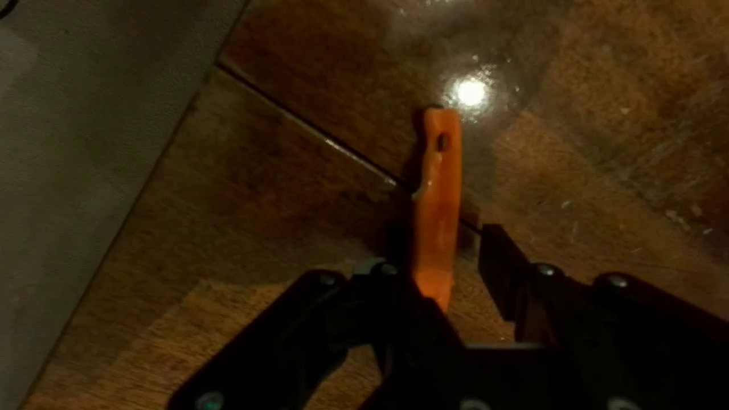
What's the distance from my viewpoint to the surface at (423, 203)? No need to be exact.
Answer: about 0.15m
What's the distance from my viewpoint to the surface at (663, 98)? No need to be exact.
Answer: about 0.17m
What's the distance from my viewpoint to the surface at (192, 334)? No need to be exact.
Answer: about 0.16m
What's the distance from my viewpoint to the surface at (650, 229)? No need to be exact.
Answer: about 0.20m
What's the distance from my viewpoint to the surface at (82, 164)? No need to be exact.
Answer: about 0.82m
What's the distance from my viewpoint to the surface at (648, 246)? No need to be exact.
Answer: about 0.20m
